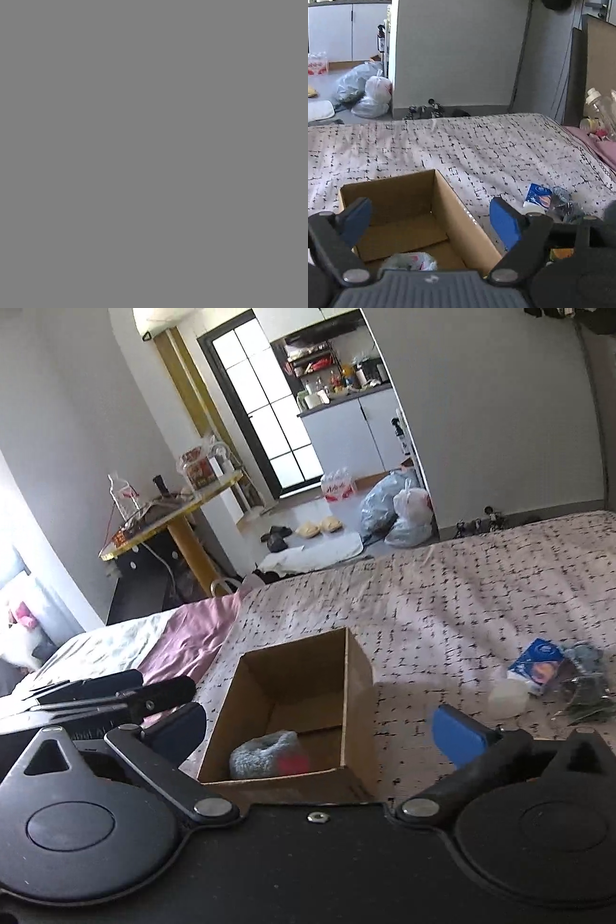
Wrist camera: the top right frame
(1) From where this photo was taken, how far away is the surface at (423, 250)? (in millimeters)
Solution: Its depth is about 370 mm.
(2) At what distance from the camera does the surface at (461, 250) appear? (in millimeters)
Solution: Looks like 358 mm.
(3) camera to the surface at (481, 183) longer than camera to the cardboard box at (448, 196)?
Solution: Yes.
(4) When you look at this photo, can you tell me which of the two, the surface at (526, 135) or the surface at (485, 79), is positioned farther away from the camera that took it?
Solution: Probably the surface at (485, 79).
(5) Depth of the surface at (545, 43) from the viewer? (in millimeters)
Solution: Maybe 1507 mm.
(6) How far do you reckon the cardboard box at (448, 196) is from the surface at (485, 79)? (in millimeters)
Solution: They're about 1534 mm apart.
